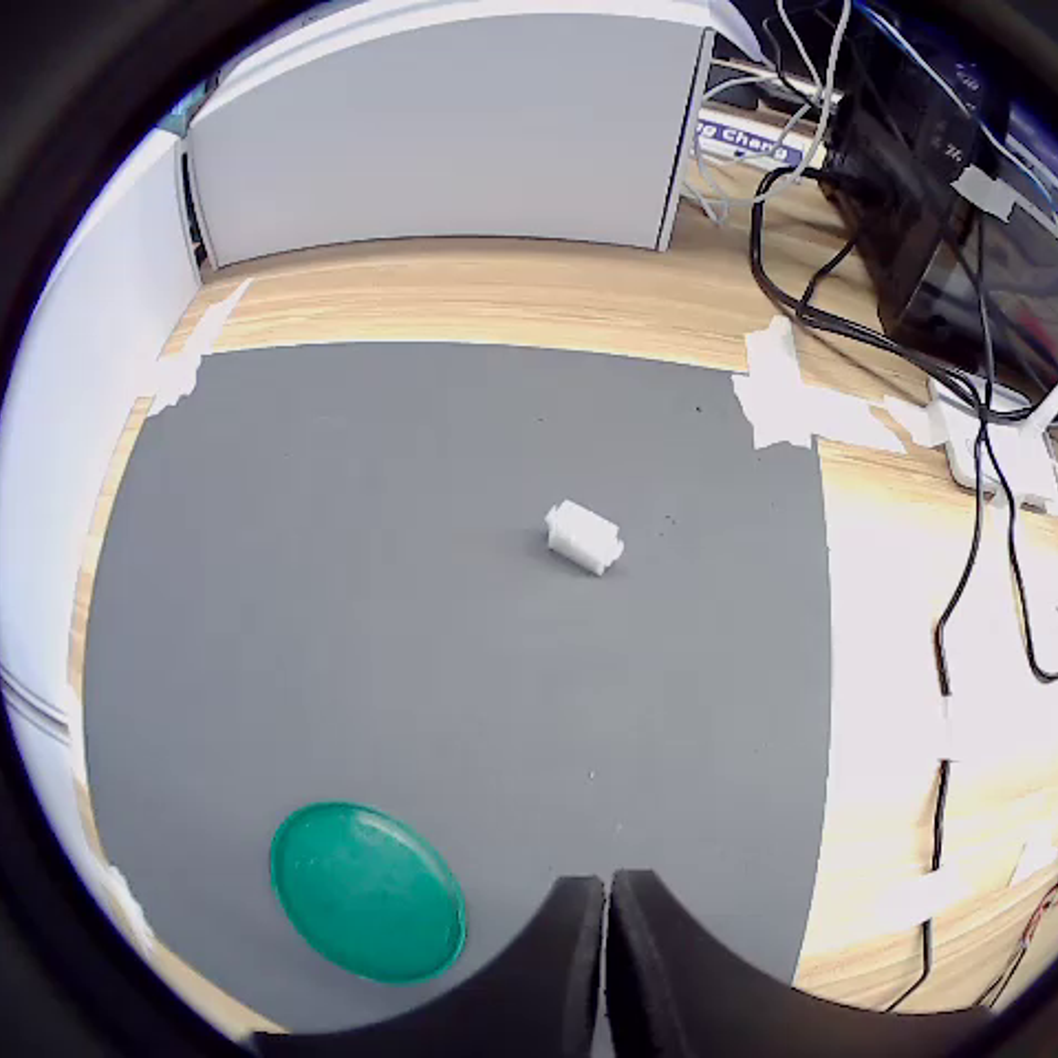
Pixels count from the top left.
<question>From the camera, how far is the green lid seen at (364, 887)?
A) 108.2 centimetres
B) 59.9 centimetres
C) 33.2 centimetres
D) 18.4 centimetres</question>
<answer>D) 18.4 centimetres</answer>
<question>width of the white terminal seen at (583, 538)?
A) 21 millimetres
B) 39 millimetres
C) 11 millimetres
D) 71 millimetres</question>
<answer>A) 21 millimetres</answer>
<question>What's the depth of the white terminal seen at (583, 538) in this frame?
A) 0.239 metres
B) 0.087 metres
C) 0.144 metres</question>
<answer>A) 0.239 metres</answer>
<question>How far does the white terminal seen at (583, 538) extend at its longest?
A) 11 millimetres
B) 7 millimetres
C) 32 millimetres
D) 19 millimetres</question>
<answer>C) 32 millimetres</answer>
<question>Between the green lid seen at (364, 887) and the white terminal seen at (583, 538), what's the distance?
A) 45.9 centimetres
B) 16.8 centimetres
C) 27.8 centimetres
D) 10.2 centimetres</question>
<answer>B) 16.8 centimetres</answer>
